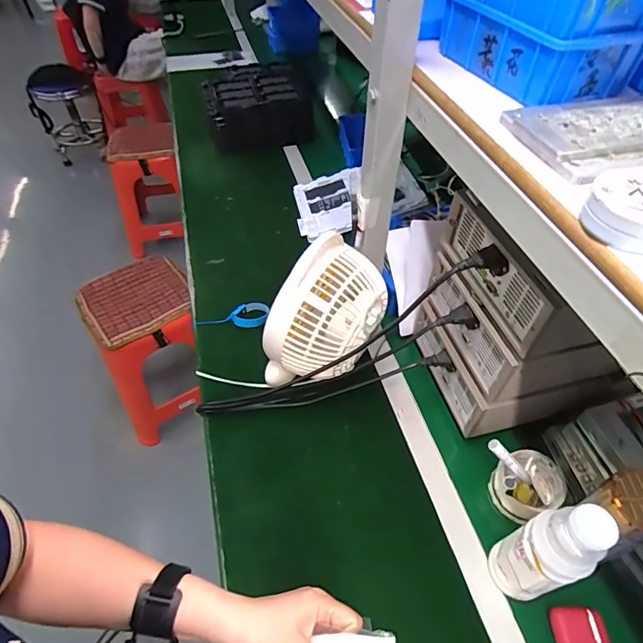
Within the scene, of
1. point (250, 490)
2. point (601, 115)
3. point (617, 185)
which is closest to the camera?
point (617, 185)

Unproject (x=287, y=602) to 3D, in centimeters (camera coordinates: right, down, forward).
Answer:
(-3.0, 25.1, 38.2)

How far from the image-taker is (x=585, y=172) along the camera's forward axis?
1.163 ft

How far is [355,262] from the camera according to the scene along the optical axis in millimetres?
627

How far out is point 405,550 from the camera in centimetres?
57.4

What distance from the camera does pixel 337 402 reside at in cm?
69.8

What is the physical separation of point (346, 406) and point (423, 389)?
0.506 ft

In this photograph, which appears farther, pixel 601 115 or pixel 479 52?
pixel 479 52

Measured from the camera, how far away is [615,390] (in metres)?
0.620

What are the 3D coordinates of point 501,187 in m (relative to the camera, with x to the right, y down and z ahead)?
(0.184, -0.136, 0.443)

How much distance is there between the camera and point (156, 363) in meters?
1.656

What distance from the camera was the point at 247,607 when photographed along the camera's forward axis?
37.6cm

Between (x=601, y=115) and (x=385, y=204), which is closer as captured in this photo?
(x=601, y=115)

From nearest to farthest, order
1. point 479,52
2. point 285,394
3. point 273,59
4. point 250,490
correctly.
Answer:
point 479,52
point 250,490
point 285,394
point 273,59

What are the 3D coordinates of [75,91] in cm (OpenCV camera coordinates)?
(-120.8, -112.4, 216.1)

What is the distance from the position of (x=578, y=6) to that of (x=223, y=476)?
0.668 meters

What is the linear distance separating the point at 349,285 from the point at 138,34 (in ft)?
6.394

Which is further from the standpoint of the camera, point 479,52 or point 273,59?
point 273,59

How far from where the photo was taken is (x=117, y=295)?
1.257m

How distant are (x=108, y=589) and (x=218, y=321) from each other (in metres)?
0.507

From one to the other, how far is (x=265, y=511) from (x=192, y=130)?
1.031m

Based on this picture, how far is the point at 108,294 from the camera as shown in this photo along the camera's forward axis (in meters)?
1.265

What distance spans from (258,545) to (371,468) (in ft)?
0.619
